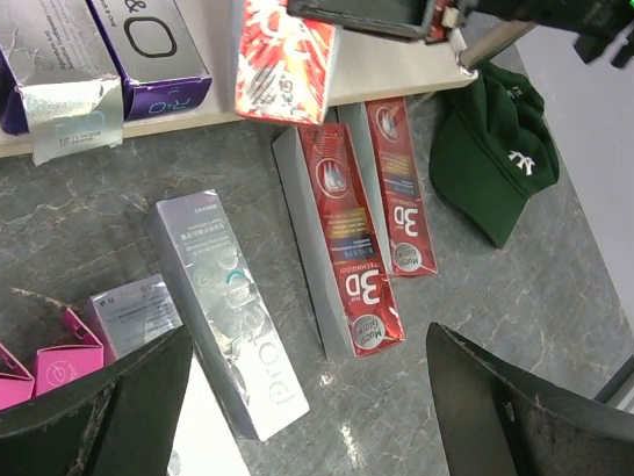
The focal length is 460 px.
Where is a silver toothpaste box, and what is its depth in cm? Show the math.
Location: (207, 273)
Endpoints: (175, 200), (276, 432)
Size in pixels = √((276 − 175)² + (432 − 200)²) = 253 px
Real size ≈ 16.6 cm
Distance from the camera = focal length × real size ÷ size in pixels = 460 × 16.6 ÷ 253 = 30.2 cm
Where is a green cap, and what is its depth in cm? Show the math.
Location: (494, 157)
Endpoints: (453, 109), (543, 190)
Size in pixels = √((543 − 453)² + (190 − 109)²) = 121 px
Real size ≈ 14.3 cm
Distance from the camera = focal length × real size ÷ size in pixels = 460 × 14.3 ÷ 121 = 54.4 cm
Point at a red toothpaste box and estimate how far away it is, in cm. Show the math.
Location: (359, 324)
Endpoints: (300, 249), (374, 230)
Size in pixels = √((374 − 300)² + (249 − 230)²) = 76 px
Real size ≈ 6.5 cm
Distance from the camera = focal length × real size ÷ size in pixels = 460 × 6.5 ÷ 76 = 39.3 cm
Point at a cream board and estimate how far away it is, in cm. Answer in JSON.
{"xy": [377, 69], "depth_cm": 40.4}
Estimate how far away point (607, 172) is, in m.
0.698
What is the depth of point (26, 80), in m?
0.199
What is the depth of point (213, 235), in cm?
30.7
